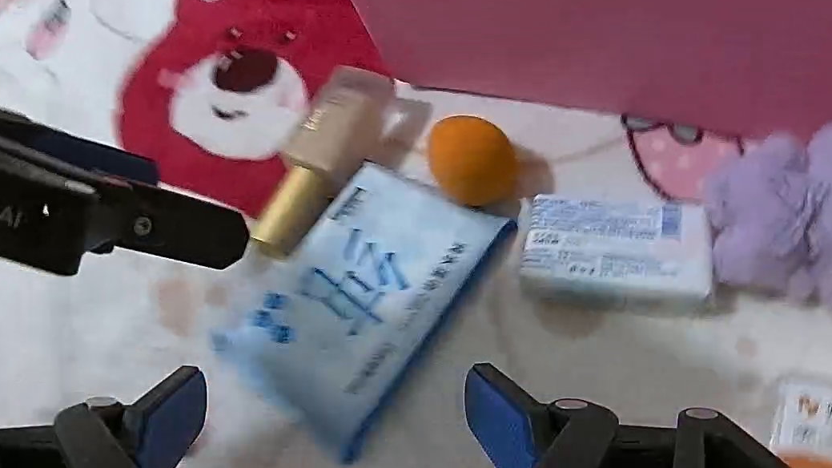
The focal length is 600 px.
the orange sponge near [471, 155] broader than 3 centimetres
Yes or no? yes
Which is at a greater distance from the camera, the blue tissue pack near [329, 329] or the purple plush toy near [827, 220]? the blue tissue pack
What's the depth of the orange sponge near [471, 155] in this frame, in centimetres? roughly 25.5 centimetres
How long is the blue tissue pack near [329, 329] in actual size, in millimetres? roughly 119 millimetres
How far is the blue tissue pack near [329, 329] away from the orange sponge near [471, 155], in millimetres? roughly 97 millimetres
